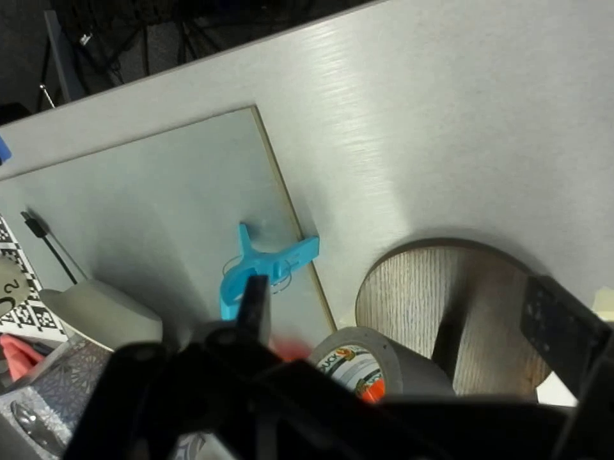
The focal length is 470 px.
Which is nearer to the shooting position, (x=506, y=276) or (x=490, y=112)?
(x=490, y=112)

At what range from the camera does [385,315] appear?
42.5cm

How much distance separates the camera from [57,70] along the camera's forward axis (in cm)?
146.3

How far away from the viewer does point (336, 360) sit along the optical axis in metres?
0.278

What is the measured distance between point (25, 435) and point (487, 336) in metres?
0.534

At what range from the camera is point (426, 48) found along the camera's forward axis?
1.037 ft

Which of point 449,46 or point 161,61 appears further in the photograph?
point 161,61

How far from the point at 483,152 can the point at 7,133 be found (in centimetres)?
48.8

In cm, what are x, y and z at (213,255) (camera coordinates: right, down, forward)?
(-9.7, 2.7, 48.5)

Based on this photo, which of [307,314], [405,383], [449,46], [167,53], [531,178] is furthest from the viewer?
[167,53]

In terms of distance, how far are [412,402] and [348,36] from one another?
0.292 m

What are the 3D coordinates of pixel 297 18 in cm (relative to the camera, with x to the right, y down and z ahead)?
(-2.4, -50.4, 112.1)

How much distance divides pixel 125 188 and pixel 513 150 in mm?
366

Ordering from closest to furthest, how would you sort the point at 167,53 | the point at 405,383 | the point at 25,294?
1. the point at 405,383
2. the point at 25,294
3. the point at 167,53

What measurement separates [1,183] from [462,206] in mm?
517

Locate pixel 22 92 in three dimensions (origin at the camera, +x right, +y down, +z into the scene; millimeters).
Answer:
(-975, -473, 1603)

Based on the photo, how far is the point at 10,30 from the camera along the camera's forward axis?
1503mm

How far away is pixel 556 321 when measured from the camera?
0.137 meters

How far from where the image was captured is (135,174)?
18.51 inches

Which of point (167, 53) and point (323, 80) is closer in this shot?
point (323, 80)

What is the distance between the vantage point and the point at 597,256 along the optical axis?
1.126 feet

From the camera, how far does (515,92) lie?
310mm

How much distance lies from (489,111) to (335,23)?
123 millimetres
